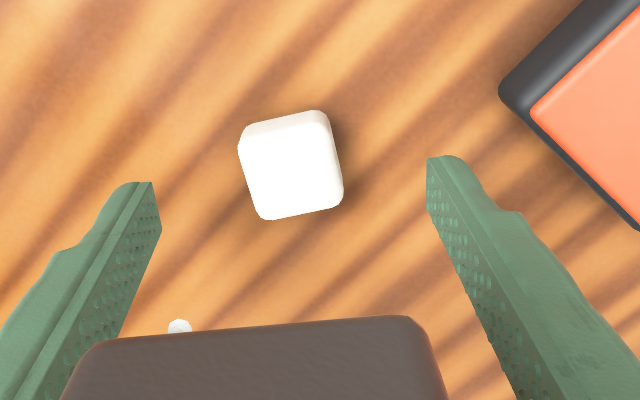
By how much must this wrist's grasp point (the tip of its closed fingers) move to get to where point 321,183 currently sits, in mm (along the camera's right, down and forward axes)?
(9, -3, 8)

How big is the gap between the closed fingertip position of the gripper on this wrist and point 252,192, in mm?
17

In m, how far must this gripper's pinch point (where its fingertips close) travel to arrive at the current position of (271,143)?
0.017

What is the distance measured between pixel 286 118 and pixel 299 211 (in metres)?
0.031

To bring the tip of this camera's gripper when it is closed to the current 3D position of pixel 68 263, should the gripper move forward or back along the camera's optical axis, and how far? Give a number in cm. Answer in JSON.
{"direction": "back", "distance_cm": 4.5}

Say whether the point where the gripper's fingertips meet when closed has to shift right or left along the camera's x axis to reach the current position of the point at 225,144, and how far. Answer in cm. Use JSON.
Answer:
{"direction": "left", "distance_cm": 2.4}

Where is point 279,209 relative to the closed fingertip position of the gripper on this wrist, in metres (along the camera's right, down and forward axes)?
(-0.005, 0.005, 0.012)

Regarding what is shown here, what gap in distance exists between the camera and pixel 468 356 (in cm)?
23.5

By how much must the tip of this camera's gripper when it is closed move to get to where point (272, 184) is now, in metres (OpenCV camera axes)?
(-0.007, -0.003, 0.008)

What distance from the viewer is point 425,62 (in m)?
0.182

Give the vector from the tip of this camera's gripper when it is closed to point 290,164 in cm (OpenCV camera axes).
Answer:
(-0.1, -0.9, 0.5)

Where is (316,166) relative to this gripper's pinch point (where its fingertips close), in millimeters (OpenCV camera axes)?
(7, -9, 5)

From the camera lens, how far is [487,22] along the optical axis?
0.580ft

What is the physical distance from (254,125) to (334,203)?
37 millimetres

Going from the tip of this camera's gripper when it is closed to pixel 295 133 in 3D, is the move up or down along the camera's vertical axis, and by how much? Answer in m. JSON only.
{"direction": "up", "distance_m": 0.019}

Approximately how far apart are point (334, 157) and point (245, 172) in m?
0.029

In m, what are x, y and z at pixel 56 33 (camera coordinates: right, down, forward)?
(-0.084, -0.053, 0.177)

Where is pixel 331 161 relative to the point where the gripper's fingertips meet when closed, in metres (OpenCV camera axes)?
(0.012, -0.010, 0.006)

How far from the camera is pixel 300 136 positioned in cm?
17.0

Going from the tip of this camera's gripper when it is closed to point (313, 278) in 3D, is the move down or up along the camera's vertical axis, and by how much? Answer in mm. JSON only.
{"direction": "down", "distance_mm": 32}
